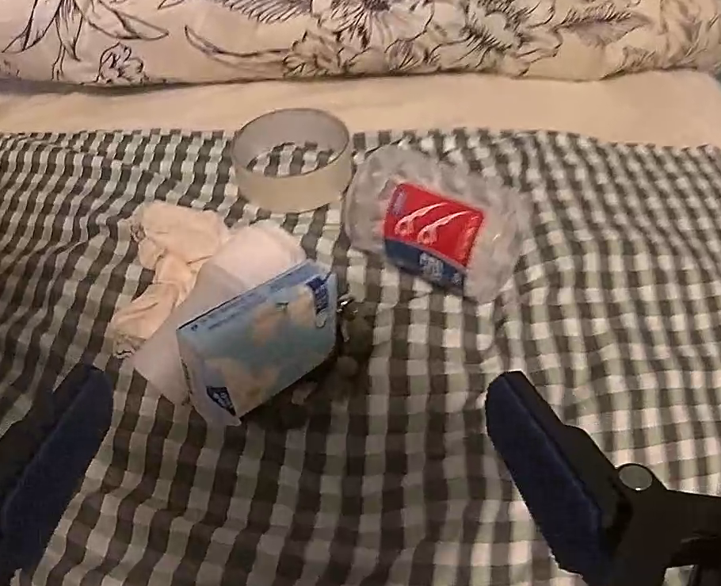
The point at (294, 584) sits 0.173 m from the camera.
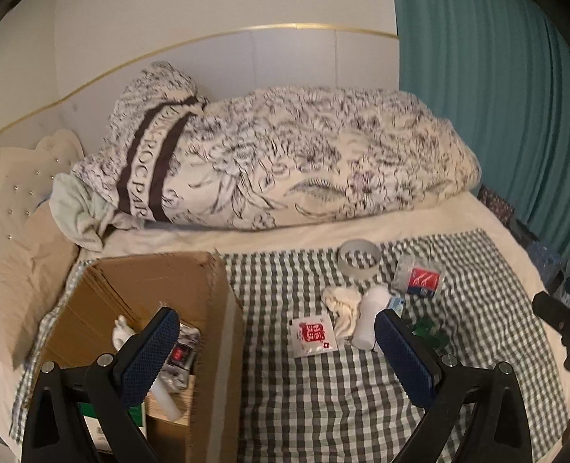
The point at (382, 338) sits 0.098 m from the camera.
